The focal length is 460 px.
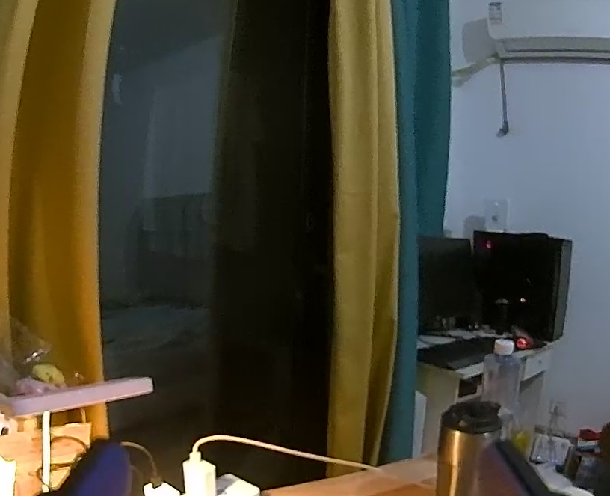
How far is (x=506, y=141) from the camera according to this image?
2150mm

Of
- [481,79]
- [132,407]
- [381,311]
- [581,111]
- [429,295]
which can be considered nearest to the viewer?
[132,407]

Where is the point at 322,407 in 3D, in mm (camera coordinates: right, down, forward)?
(52, 458, 1268)

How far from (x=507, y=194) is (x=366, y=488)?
1866 millimetres

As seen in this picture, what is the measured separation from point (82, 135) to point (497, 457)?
639 mm

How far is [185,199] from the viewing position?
1098 millimetres

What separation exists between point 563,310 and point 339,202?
130.3cm

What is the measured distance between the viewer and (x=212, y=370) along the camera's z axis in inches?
44.98

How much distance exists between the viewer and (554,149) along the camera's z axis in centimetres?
200.2

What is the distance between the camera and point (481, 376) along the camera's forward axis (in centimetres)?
144.4

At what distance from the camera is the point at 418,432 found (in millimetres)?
1376

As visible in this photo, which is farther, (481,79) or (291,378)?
(481,79)

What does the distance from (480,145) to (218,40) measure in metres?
1.553

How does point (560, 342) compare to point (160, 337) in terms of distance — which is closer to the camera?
point (160, 337)

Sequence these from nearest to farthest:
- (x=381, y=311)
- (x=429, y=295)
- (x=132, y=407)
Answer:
(x=132, y=407) < (x=381, y=311) < (x=429, y=295)

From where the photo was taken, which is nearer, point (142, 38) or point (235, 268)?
point (142, 38)

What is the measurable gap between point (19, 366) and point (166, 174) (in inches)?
24.81

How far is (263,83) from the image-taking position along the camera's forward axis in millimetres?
1320

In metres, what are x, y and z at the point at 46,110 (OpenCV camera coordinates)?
(-0.378, -0.219, 0.585)

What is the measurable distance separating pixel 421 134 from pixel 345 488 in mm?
1438

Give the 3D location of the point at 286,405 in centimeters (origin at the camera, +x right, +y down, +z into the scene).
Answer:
(-5.6, 47.6, 133.6)

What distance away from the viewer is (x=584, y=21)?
5.844ft

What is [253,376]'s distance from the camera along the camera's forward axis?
1.265 metres
